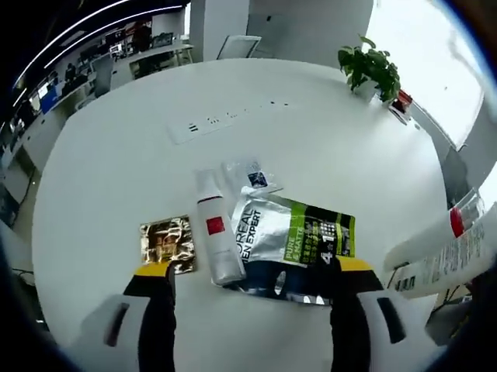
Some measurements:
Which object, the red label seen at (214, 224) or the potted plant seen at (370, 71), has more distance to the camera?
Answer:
The potted plant.
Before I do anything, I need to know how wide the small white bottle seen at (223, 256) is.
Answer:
25 mm.
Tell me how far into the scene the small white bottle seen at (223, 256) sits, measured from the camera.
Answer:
131 mm.
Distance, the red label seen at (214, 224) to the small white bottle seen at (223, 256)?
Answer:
30 mm.
